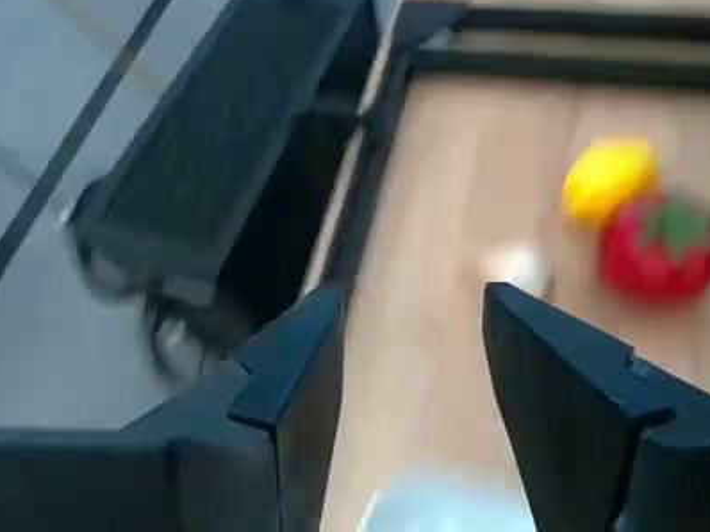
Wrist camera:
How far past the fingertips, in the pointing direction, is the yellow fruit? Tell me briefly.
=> About 22.0 cm.
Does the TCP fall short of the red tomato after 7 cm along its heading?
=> yes
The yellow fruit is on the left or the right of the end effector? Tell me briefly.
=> Right, no doubt.
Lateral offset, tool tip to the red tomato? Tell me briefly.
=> I'd say 14.2 cm right.
